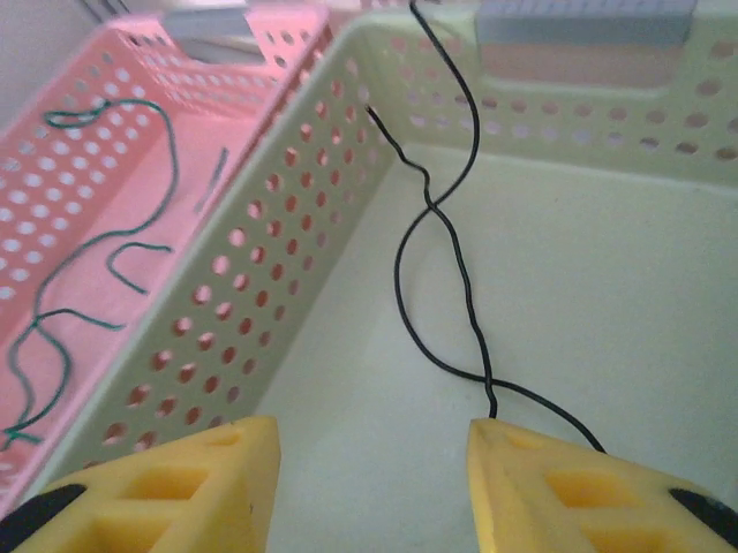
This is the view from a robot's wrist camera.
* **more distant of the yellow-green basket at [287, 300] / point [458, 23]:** The yellow-green basket at [287, 300].
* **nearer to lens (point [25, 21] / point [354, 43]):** Point [354, 43].
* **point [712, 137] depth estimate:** 18.5 cm.
